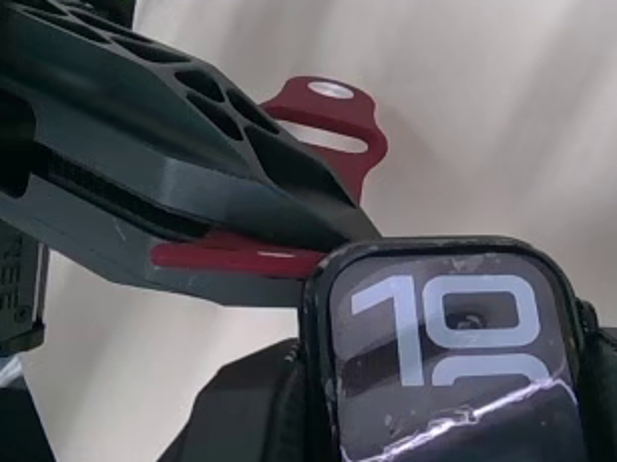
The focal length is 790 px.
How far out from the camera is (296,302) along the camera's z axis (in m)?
0.108

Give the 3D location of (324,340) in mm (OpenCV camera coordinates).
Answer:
(2, 13, 94)

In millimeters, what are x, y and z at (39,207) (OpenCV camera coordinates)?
(-40, -3, 122)

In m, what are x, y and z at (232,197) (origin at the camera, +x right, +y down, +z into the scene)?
(-0.010, -0.004, 0.106)

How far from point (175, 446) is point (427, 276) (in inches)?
1.52

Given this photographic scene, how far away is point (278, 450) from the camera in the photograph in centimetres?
7.2

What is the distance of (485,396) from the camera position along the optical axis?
90 millimetres

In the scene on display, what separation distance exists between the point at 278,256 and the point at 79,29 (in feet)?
0.154

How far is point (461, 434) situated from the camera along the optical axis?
89 millimetres

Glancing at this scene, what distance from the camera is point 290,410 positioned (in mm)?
81

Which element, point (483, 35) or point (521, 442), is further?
point (483, 35)

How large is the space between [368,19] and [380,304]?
110 millimetres

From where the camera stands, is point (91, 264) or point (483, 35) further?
point (483, 35)

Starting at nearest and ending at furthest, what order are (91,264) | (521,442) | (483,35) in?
(521,442) → (91,264) → (483,35)

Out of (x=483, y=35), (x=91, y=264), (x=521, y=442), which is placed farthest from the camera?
(x=483, y=35)

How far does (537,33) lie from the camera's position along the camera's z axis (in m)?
0.151

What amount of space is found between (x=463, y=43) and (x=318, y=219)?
0.074 m

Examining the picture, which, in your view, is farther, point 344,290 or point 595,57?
point 595,57

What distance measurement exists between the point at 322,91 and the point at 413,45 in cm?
2.3

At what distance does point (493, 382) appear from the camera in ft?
0.297

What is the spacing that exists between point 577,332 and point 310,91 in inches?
3.81

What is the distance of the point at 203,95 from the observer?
11.4 cm

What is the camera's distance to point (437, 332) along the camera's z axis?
0.094m
